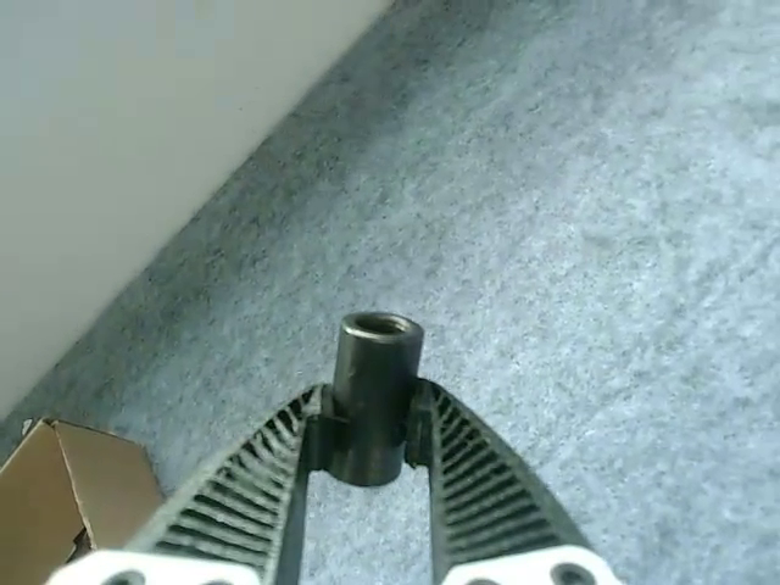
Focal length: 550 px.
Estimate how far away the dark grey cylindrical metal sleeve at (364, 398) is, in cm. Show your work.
Real span ≈ 1.6 cm
Edges: (332, 393), (408, 405)
Span in the image = √((408 - 332)² + (405 - 393)²) = 77 px
Depth = focal length × real span / span in the image = 550 × 1.6 / 77 = 11.4 cm
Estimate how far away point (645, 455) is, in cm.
17.4
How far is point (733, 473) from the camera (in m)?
0.16
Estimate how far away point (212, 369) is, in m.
0.31
